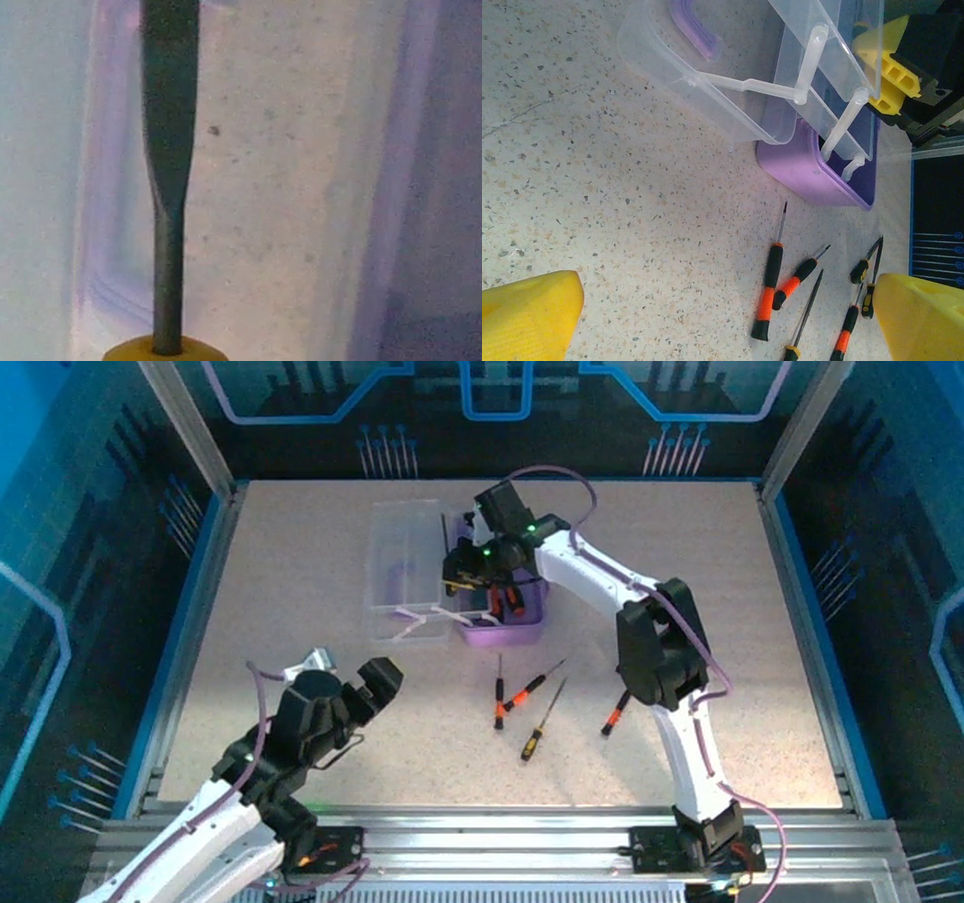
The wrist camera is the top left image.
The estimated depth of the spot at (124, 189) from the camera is 9 inches.
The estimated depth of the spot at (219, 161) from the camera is 8 inches.
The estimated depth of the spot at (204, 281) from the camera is 8 inches.
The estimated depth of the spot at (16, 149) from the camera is 10 inches.
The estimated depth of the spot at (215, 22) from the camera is 8 inches.
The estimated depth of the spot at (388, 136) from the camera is 7 inches.
